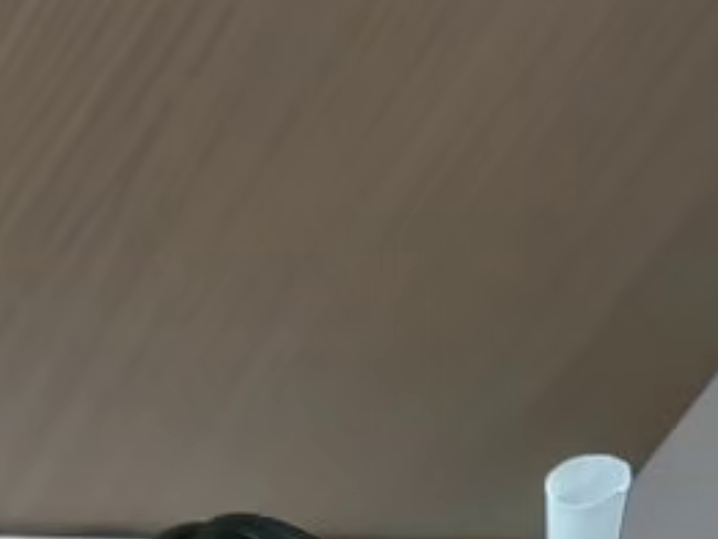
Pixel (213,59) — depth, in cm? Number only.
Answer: 37.6
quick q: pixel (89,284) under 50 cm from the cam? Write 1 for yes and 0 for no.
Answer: 1
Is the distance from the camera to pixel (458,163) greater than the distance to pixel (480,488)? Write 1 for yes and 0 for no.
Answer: 0
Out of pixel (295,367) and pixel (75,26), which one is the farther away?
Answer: pixel (295,367)
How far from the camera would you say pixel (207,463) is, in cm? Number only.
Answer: 50.7
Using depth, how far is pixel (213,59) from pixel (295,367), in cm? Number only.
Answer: 17.2
